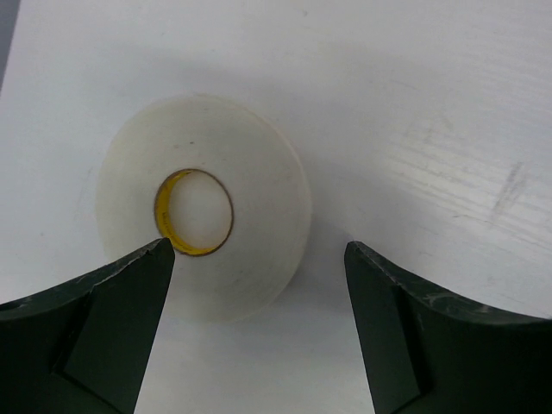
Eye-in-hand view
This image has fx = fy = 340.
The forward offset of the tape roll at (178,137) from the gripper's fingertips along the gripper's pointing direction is 0.052 m.
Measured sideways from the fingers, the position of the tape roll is 0.040 m left.
